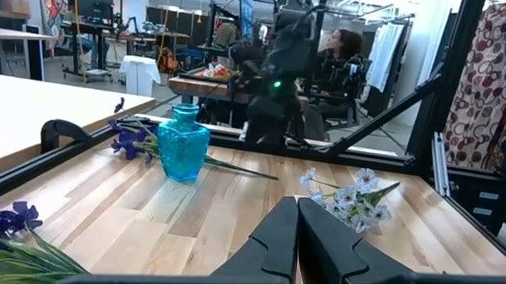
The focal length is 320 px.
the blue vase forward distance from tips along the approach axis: 0.389m
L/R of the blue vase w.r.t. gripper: left
